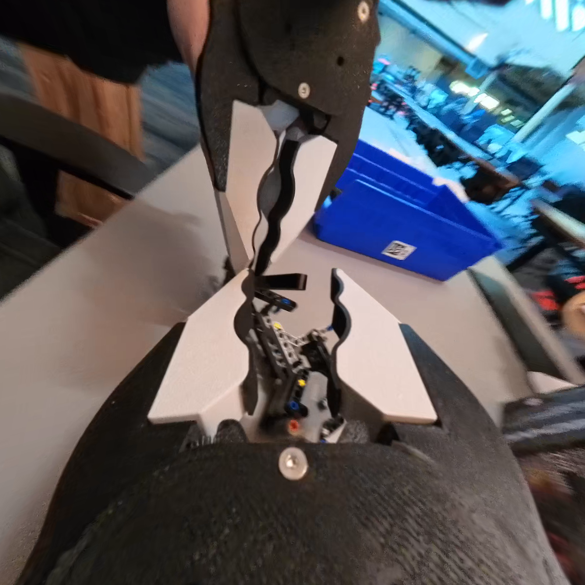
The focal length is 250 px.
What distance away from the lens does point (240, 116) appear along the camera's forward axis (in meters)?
0.116

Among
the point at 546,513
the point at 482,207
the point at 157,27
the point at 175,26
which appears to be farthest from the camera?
the point at 482,207

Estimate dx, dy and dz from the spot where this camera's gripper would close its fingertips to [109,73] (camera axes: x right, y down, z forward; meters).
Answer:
(-0.146, -0.160, 0.044)

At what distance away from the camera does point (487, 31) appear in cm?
427.0

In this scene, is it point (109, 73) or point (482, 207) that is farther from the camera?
point (482, 207)

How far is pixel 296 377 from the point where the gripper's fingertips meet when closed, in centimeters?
7.6

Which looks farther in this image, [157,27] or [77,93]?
[77,93]

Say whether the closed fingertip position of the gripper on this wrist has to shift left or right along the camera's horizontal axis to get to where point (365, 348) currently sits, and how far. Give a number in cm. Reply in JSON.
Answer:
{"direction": "right", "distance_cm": 2.4}

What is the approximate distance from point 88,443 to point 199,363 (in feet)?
0.097

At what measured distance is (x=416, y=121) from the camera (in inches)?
158.17

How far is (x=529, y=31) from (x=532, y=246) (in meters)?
4.997

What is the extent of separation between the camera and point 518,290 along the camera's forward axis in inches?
22.99

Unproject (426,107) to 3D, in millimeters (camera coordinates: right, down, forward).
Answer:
(2577, -3576, 4734)

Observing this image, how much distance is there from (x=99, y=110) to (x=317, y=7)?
793 millimetres

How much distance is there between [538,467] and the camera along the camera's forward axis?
20.8cm

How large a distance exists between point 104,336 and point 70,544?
0.165 m

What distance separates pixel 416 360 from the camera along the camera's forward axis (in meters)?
0.077

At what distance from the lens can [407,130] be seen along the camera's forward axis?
434.0 centimetres

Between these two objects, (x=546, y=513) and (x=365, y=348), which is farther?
(x=546, y=513)

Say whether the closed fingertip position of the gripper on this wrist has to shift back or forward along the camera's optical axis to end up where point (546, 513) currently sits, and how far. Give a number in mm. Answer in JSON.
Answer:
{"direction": "forward", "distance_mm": 43}

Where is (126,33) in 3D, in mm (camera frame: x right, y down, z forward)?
(-112, -175, 167)

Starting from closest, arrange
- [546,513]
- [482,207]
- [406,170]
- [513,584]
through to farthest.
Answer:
[513,584] < [546,513] < [406,170] < [482,207]

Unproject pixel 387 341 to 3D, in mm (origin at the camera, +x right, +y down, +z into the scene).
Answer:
(33, 17, 84)

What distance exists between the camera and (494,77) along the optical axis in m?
4.573

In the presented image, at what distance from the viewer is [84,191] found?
2.510 ft

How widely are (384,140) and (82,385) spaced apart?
1245 mm

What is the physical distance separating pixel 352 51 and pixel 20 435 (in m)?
0.261
